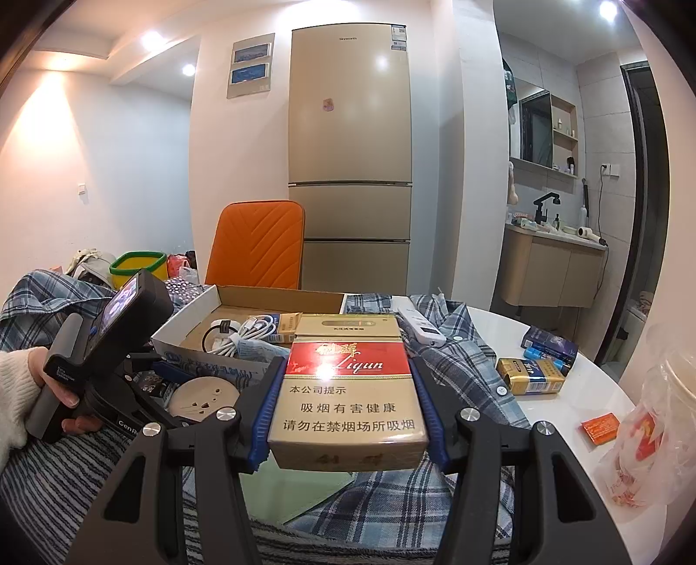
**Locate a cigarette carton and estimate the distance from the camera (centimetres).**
x=348, y=391, 9.9cm

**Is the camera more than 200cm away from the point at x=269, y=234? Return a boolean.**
False

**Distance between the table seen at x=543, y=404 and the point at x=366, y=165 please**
102.8cm.

